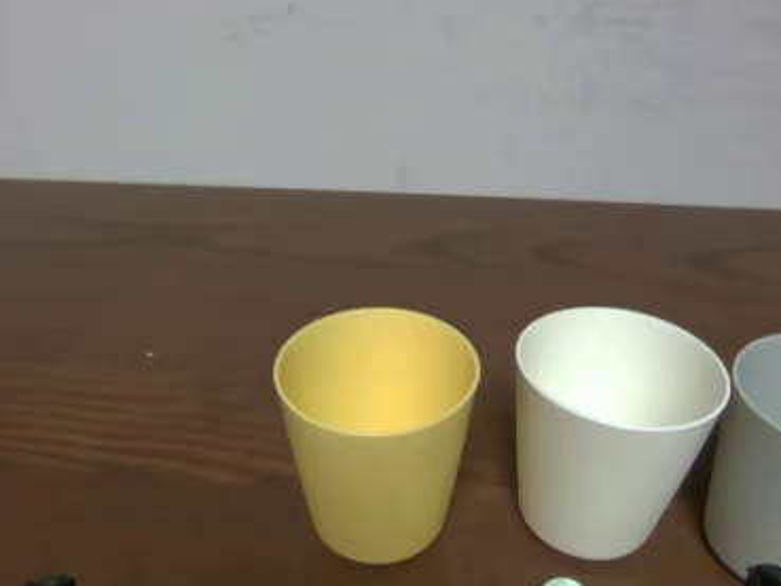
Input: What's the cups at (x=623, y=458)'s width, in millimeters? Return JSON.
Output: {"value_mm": 69}
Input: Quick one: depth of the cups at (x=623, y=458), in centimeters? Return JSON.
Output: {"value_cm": 23.3}
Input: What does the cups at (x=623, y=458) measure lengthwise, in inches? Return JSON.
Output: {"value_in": 3.9}
